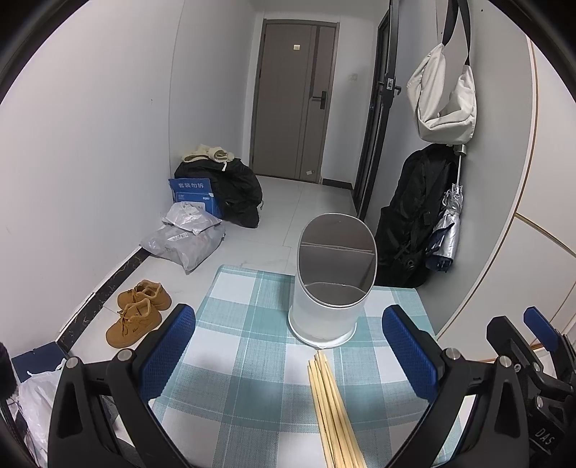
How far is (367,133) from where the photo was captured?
6.205 feet

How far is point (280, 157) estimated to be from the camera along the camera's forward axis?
8.094 feet

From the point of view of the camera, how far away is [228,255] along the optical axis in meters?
1.194

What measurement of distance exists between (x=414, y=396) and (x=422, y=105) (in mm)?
601

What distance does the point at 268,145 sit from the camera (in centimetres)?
240.5

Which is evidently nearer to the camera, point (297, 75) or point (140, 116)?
point (140, 116)

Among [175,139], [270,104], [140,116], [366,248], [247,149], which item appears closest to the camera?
[366,248]

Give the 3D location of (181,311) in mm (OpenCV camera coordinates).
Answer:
(-49, 31, 92)

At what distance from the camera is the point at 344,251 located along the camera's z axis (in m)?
0.302

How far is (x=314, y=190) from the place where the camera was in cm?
231.8

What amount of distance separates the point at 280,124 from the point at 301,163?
1.754ft

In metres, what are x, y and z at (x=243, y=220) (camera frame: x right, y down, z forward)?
(-0.286, -0.164, 1.433)

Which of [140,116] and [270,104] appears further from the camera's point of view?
[270,104]

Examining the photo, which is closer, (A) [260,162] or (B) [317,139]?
(B) [317,139]

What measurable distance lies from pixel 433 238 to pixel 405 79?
82.5cm

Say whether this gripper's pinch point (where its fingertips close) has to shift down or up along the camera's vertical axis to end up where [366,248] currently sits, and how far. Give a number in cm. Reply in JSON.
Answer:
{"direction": "up", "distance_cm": 3.0}

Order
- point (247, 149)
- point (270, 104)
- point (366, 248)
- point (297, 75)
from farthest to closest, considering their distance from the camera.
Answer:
point (247, 149) → point (270, 104) → point (297, 75) → point (366, 248)

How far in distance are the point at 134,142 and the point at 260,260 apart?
36.33 inches

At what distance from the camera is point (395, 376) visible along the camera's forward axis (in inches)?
10.65

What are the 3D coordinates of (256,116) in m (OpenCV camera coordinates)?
(-0.357, -1.481, 2.231)

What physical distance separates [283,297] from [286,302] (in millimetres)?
12

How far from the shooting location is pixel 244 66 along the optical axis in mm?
1752

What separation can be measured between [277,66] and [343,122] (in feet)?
3.278

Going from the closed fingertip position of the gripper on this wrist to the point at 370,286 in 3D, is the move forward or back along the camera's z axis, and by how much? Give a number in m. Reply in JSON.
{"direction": "forward", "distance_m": 0.143}

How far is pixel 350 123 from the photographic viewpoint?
82.22 inches

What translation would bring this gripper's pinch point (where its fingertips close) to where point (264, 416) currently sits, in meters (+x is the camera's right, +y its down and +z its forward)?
(-0.028, 0.180, 0.086)

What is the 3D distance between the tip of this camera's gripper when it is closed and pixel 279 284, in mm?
311
